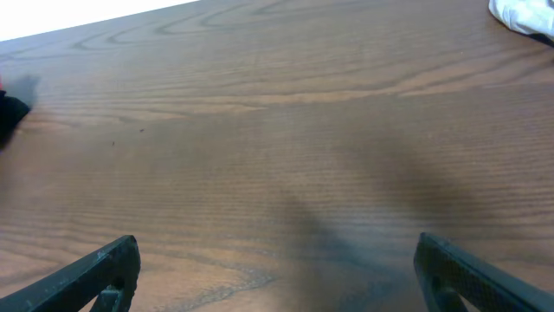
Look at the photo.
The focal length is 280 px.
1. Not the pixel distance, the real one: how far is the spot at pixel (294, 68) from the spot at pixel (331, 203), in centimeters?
19.3 cm.
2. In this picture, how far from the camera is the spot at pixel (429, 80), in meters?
0.287 m.
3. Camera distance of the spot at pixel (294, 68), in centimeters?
35.1 cm.
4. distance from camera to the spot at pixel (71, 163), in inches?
13.2 in.
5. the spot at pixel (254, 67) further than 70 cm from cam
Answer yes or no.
No.
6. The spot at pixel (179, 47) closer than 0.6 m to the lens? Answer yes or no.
Yes.
